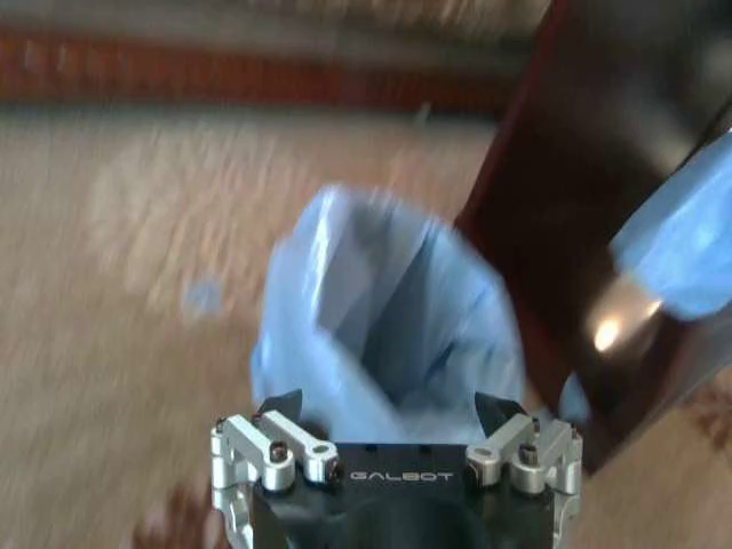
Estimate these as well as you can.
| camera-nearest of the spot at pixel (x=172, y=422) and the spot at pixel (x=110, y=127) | The spot at pixel (x=172, y=422) |
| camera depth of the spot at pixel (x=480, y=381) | 35 centimetres |
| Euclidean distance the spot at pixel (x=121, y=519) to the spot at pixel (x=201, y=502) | 8 centimetres |
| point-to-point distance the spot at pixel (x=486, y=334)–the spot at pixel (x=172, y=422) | 41 centimetres |
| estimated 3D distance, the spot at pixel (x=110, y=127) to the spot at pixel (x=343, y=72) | 49 centimetres |
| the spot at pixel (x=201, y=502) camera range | 45 centimetres |
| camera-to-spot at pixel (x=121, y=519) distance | 42 centimetres |
